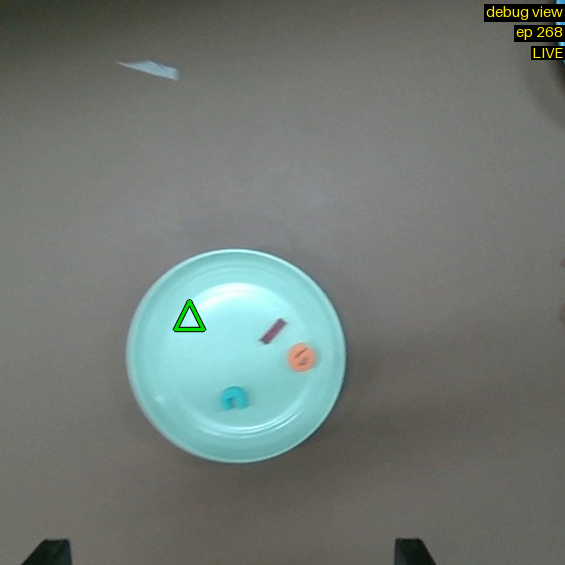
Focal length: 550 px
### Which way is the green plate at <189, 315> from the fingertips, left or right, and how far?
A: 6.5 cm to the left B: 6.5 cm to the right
A

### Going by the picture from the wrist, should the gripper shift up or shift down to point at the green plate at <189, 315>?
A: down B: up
B

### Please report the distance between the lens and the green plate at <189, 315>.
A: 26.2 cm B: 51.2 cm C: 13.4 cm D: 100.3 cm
B

